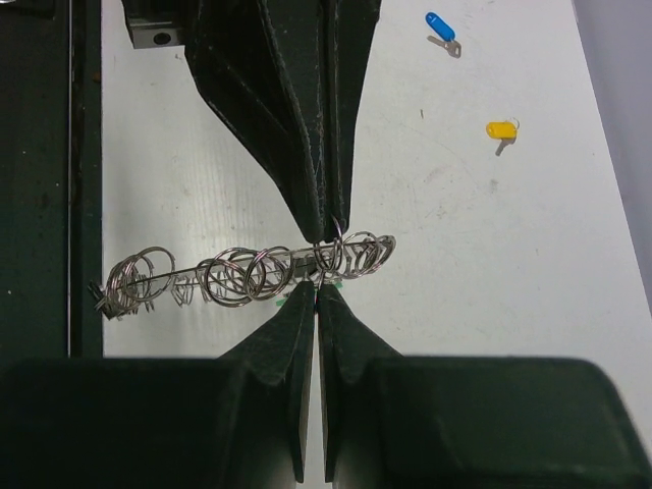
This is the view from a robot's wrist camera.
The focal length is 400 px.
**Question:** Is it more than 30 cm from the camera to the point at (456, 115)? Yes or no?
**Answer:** Yes.

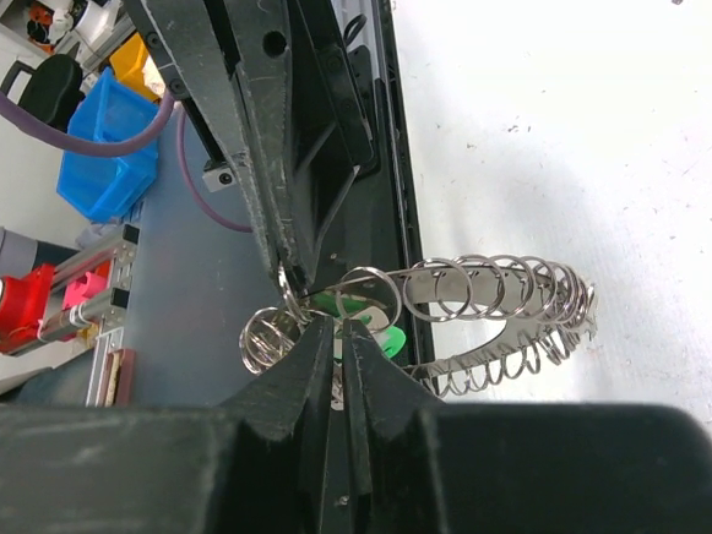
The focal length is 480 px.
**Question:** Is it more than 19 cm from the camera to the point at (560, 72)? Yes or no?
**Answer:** Yes.

